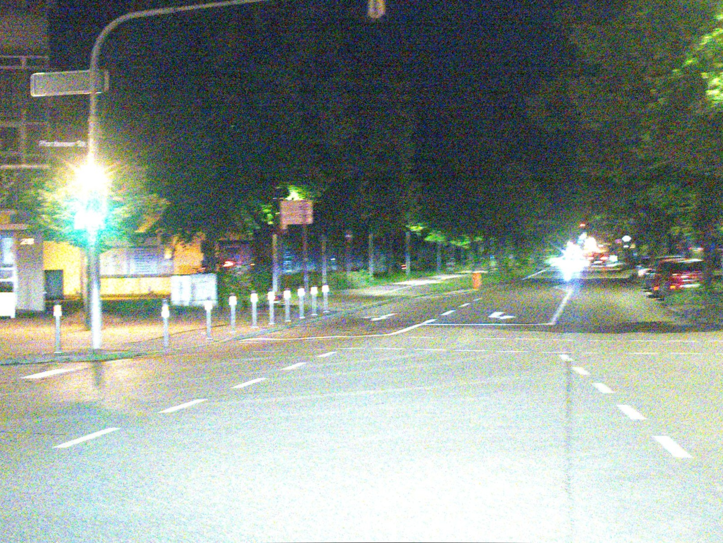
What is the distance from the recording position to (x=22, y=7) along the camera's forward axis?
156 ft

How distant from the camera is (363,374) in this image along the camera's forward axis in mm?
20977

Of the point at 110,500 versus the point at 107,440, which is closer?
the point at 110,500

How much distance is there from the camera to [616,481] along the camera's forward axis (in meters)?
10.9

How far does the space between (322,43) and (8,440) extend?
41643 millimetres

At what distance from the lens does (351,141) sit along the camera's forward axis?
2309 inches

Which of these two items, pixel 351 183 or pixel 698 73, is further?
pixel 351 183

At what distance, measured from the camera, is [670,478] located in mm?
10994

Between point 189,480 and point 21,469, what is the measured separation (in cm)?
139

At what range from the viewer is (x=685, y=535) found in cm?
871

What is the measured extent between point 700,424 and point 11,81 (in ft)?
118

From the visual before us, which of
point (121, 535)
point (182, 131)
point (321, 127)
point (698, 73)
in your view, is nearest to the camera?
point (121, 535)

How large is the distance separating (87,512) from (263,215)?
4950 centimetres

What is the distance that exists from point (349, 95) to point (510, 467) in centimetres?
4435

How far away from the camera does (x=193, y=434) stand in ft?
45.2

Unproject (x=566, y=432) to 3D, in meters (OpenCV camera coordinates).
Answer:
(1.88, 1.46, 14.13)

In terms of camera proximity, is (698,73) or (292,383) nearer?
(292,383)

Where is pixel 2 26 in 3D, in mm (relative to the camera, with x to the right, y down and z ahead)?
(-10961, -7407, 47381)

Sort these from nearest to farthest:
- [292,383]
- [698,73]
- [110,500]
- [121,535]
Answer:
[121,535] → [110,500] → [292,383] → [698,73]

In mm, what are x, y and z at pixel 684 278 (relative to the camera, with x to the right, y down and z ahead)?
(11432, 243, 54566)

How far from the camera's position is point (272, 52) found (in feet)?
176

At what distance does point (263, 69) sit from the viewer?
52.8 meters

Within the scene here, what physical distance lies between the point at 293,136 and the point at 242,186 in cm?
465
